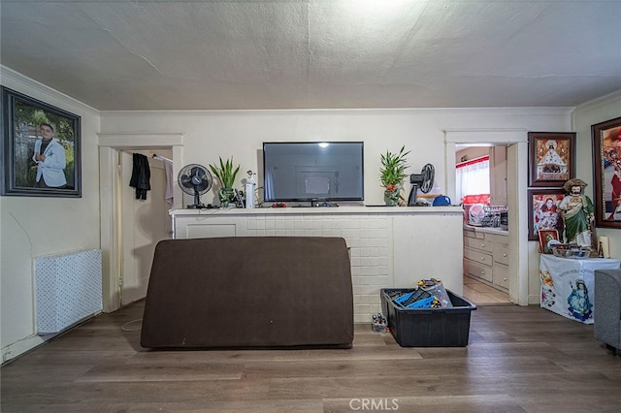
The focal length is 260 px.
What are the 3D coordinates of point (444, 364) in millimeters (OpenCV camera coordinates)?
(1008, 1182, 1968)

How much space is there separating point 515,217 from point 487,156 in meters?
1.79

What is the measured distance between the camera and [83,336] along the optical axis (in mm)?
2494

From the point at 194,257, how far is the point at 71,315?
4.55ft

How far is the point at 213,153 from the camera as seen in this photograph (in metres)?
3.14

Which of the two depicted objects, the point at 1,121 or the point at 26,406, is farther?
the point at 1,121

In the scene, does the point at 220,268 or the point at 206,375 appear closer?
the point at 206,375

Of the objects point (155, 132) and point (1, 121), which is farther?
point (155, 132)

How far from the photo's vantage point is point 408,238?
2.79 m

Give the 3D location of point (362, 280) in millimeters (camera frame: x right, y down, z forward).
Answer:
(543, 776, 2744)

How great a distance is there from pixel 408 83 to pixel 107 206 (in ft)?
11.8

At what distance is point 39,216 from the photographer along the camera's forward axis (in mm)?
2387

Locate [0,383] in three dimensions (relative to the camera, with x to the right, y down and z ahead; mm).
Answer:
(-2148, 1227, 1818)

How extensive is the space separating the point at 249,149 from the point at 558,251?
12.0 ft

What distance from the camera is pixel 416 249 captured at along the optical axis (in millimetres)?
2795

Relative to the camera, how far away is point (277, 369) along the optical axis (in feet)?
6.28

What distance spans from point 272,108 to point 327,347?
256 cm

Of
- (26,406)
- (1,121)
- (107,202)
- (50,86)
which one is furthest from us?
(107,202)

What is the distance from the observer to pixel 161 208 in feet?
12.6

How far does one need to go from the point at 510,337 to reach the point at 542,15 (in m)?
2.48

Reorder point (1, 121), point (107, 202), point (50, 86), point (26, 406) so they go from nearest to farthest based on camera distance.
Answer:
point (26, 406), point (1, 121), point (50, 86), point (107, 202)

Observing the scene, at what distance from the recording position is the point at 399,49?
1.92m

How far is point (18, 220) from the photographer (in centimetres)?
222
